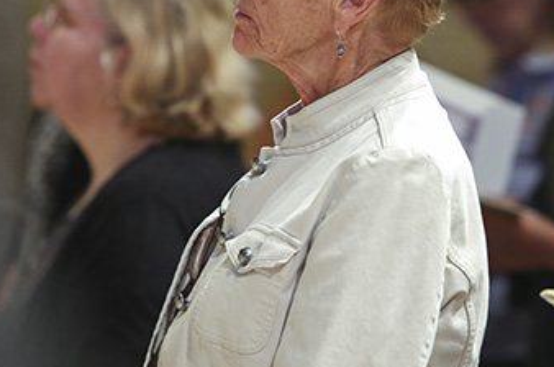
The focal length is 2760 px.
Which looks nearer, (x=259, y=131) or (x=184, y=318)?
(x=184, y=318)

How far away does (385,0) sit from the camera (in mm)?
3417

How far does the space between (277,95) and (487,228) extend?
3.27 m

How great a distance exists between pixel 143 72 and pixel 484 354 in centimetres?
235

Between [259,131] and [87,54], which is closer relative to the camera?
[87,54]

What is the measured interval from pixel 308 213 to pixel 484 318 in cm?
33

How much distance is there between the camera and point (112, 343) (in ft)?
16.3

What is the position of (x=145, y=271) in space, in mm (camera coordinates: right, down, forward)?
(-241, 160, 5059)

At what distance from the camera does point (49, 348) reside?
5114 mm

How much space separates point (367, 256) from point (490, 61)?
6160 millimetres

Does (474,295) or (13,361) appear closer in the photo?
(13,361)

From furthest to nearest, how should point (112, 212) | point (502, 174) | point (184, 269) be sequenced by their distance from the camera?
point (502, 174) → point (112, 212) → point (184, 269)

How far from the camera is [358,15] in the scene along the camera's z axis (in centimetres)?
340

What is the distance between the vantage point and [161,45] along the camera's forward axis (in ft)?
19.3

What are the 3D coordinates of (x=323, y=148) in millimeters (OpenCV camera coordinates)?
(57, -43, 3382)

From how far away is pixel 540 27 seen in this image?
29.1 feet

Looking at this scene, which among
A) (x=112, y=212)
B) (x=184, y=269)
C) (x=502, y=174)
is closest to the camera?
(x=184, y=269)

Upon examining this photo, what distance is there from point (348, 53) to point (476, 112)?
274cm

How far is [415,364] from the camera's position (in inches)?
121

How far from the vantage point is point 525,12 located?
8.87 metres

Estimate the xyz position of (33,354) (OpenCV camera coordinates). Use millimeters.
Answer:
(-393, 276, 4472)

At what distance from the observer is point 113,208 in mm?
5266

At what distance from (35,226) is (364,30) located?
10.7 ft
